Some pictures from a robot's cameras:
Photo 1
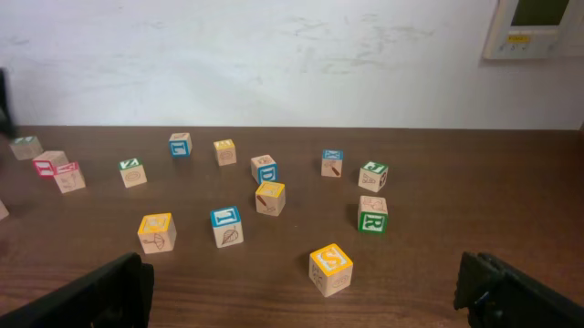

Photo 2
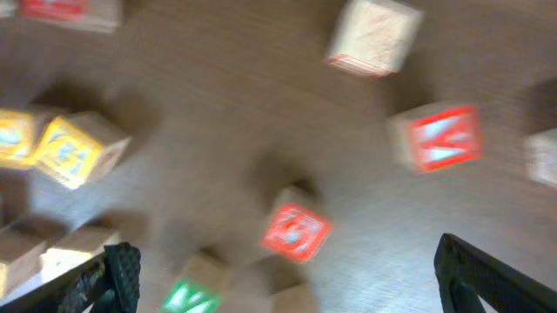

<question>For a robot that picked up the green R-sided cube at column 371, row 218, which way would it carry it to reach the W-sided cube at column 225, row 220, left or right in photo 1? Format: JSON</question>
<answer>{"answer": "left"}</answer>
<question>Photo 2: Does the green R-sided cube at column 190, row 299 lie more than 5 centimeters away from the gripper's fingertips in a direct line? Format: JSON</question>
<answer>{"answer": true}</answer>
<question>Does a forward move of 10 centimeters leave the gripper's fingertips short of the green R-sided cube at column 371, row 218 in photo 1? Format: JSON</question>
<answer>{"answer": true}</answer>
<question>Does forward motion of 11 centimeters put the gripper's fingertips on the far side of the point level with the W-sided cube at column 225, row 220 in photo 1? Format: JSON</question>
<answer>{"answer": false}</answer>
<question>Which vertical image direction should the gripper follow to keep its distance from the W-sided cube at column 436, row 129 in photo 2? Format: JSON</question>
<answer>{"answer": "down"}</answer>
